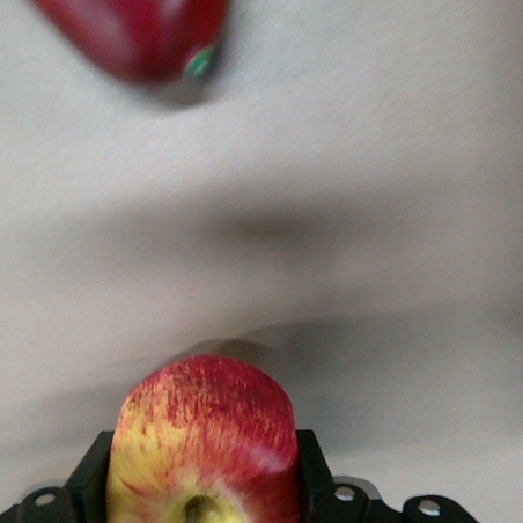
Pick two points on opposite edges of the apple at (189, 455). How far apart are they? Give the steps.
Real span ~ 5.6 cm
Opposite edges: (110, 455), (296, 455)
Apparent span = 296 - 110 = 186 px
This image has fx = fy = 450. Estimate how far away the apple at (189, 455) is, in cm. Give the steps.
Distance = focal length * real span / apparent span = 450 * 5.6 / 186 = 13.5 cm
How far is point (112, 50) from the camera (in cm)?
11.6
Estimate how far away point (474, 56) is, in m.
0.156
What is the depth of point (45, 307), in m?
0.182
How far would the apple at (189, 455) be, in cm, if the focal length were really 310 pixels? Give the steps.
Distance = focal length * real span / apparent span = 310 * 5.6 / 186 = 9.3 cm
